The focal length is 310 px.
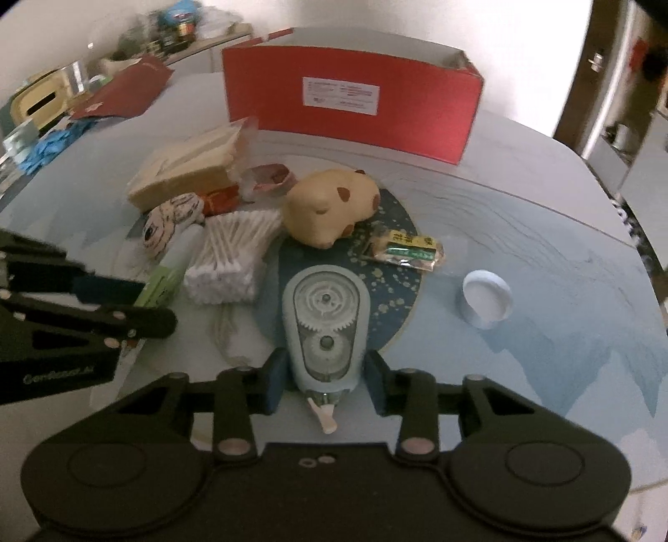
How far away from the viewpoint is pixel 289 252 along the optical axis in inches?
8.68

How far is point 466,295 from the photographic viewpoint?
192 millimetres

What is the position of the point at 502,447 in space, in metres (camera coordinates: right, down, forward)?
(0.037, 0.034, 0.051)

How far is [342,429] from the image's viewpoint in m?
0.148

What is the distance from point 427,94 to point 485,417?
0.961 feet

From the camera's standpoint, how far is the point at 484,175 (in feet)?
0.991

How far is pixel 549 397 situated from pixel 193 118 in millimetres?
519

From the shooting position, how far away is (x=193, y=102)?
42.3 centimetres

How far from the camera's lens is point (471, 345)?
0.589ft

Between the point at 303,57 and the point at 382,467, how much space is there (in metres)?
0.334

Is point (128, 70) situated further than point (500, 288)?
Yes

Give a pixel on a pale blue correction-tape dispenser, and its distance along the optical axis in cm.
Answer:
(324, 317), 15.7 cm

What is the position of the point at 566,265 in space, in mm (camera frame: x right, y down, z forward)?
(222, -17, 225)

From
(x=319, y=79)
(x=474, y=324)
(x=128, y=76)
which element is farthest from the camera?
(x=128, y=76)

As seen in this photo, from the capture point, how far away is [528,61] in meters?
0.746

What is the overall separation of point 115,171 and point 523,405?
0.425 metres

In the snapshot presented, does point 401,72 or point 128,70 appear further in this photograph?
point 128,70

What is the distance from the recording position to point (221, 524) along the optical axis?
0.035m
